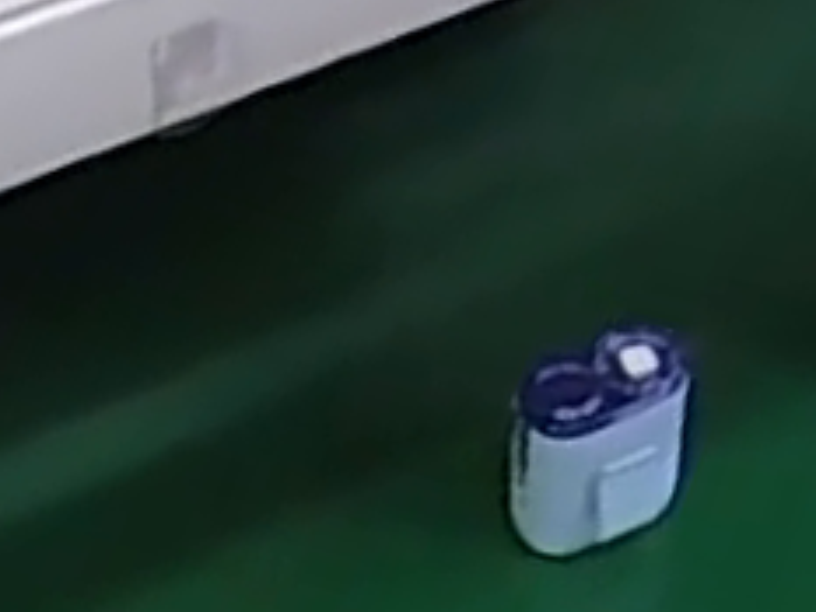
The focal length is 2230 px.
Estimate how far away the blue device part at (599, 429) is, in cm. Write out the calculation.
Opposite edges: (605, 332), (605, 548)
Real size ≈ 8.5 cm
Size in the image = 548 − 332 = 216 px
Distance from the camera = focal length × real size / size in the image = 2230 × 8.5 / 216 = 87.8 cm
